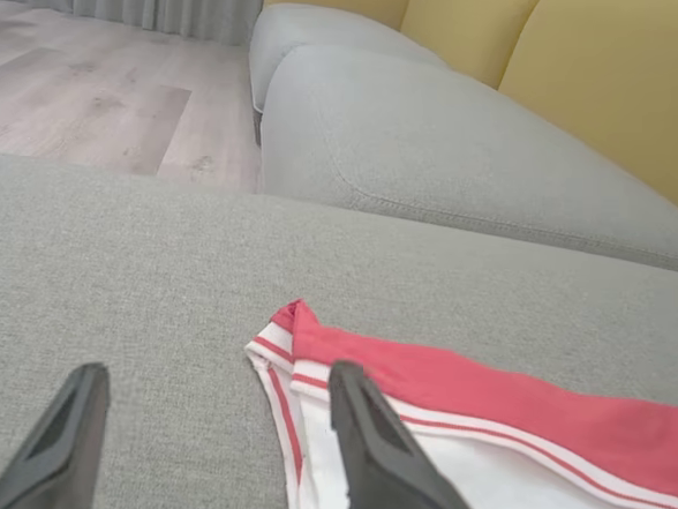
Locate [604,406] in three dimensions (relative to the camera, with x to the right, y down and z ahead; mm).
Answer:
(123, 72, 286)

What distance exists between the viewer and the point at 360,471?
0.086 metres

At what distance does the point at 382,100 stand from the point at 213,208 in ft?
2.098

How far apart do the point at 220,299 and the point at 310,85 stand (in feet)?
3.096

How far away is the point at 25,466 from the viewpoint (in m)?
0.068

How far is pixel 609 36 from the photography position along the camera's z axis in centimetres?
131.5

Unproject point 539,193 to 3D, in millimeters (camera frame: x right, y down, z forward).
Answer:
(237, -71, 765)

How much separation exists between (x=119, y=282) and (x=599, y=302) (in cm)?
31.9

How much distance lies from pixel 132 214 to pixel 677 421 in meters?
0.328

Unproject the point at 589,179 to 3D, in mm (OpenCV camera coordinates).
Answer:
(327, -95, 852)

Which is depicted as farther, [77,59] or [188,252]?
[77,59]

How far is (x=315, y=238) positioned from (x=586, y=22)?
4.063ft

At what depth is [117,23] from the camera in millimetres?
3461

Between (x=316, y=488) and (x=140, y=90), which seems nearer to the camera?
(x=316, y=488)

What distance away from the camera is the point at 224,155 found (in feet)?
5.632

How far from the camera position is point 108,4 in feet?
11.267

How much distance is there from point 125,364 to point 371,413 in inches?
6.85

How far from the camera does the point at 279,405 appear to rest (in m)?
0.239

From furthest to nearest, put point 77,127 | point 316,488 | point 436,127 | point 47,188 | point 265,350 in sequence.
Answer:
point 77,127, point 436,127, point 47,188, point 265,350, point 316,488

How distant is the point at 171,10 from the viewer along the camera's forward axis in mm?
3508

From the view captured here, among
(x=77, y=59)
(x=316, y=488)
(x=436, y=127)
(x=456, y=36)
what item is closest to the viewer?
(x=316, y=488)

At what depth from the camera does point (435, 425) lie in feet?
0.791

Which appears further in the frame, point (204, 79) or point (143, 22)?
point (143, 22)
